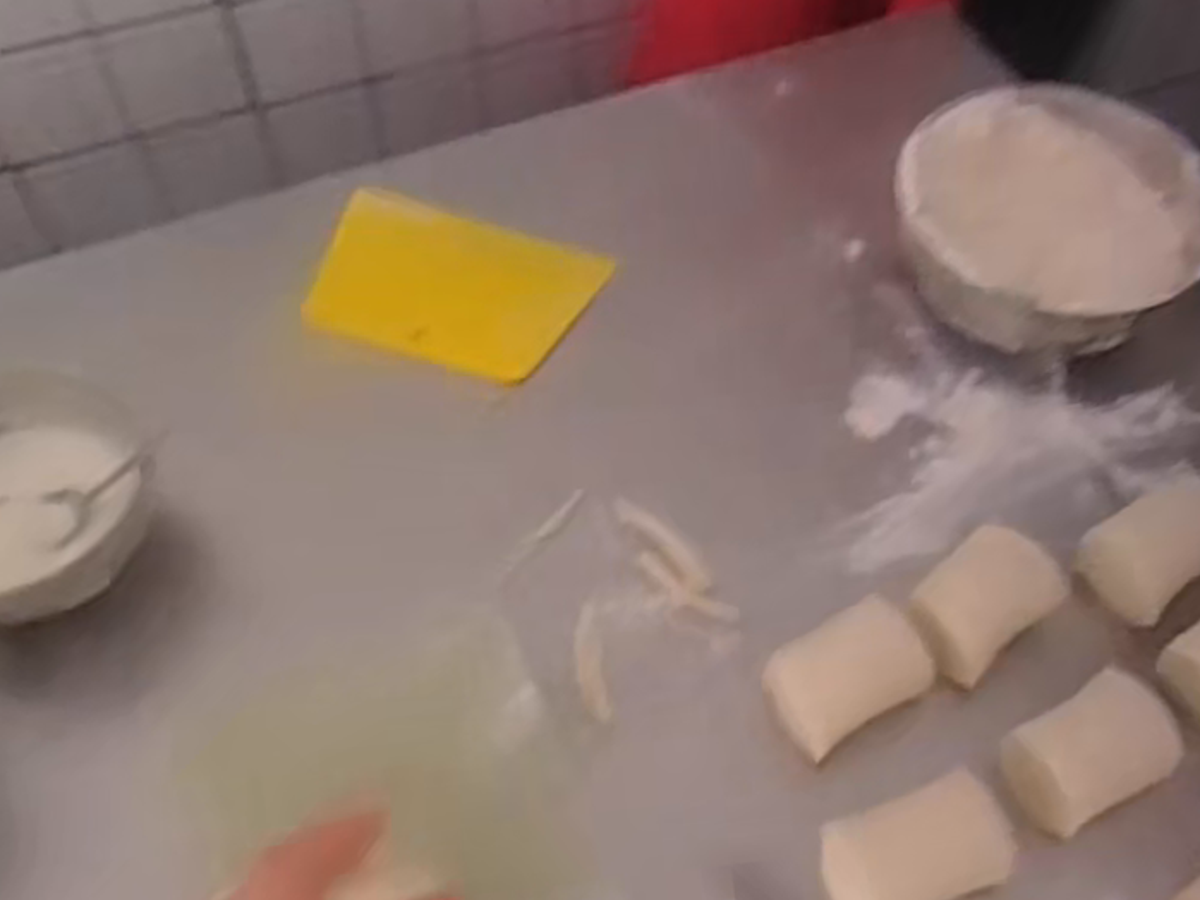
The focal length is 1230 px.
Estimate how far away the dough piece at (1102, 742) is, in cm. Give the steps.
Edges: (1014, 803), (1165, 703)
Actual size ≈ 8.3 cm
Size in pixels = sqrt((1165 - 1014)^2 + (803 - 703)^2) = 181 px
Distance = focal length * actual size / size in pixels = 1230 * 8.3 / 181 = 56.4 cm
